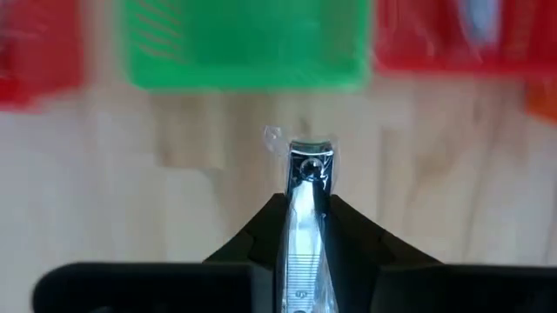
The distance from the gripper fingertips to the silvery nail clipper at <306, 218> is what? 14 millimetres.
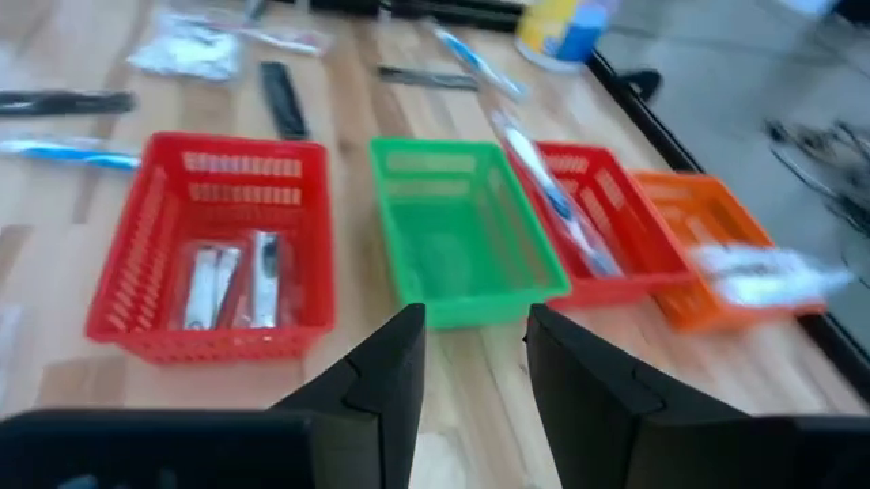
The distance from the gripper fingertips to the toothbrush at <552, 190> is what? 282 millimetres.
